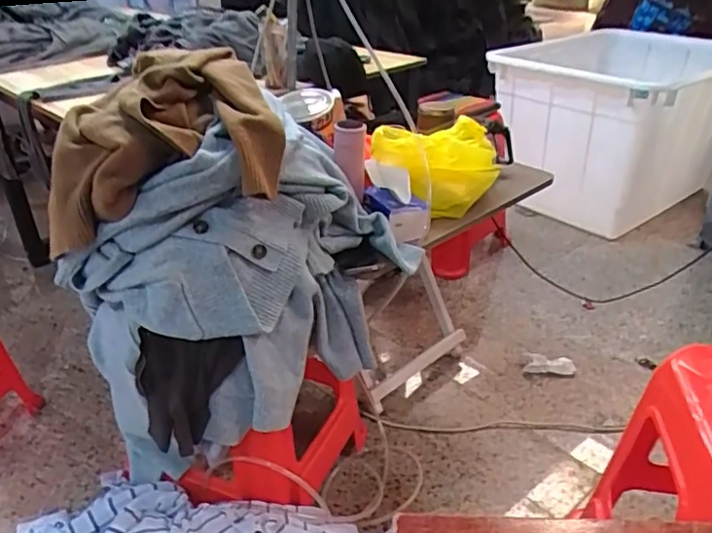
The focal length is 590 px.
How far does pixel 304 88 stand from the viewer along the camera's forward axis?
1241 millimetres

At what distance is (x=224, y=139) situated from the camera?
2.649ft

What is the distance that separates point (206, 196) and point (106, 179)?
134mm

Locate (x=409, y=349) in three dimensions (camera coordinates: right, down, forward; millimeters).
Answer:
(148, 227, 1606)

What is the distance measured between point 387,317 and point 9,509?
1.00m

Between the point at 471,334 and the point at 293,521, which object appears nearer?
the point at 293,521

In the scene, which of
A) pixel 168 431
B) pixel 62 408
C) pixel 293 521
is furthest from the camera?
pixel 62 408

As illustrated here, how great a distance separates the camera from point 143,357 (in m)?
0.87

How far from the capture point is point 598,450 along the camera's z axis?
1.29 metres

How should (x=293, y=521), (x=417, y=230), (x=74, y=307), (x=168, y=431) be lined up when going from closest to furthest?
1. (x=168, y=431)
2. (x=293, y=521)
3. (x=417, y=230)
4. (x=74, y=307)

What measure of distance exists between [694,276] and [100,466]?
162.9cm

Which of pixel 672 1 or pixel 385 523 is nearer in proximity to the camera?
pixel 385 523

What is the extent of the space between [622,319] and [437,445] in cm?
68.3

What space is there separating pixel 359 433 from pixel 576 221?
1.20 meters

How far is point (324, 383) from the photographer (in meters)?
1.40

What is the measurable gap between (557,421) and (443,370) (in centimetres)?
30.4

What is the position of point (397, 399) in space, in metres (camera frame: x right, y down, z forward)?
(0.098, 0.313, 1.386)

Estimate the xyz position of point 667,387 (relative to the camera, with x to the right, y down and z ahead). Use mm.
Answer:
(455, 177, 858)

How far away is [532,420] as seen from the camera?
54.11 inches

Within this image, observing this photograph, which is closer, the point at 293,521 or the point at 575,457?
the point at 293,521

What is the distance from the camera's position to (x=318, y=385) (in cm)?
142.7

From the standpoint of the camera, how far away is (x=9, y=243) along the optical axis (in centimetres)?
191.1

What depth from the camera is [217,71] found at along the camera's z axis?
0.84 meters
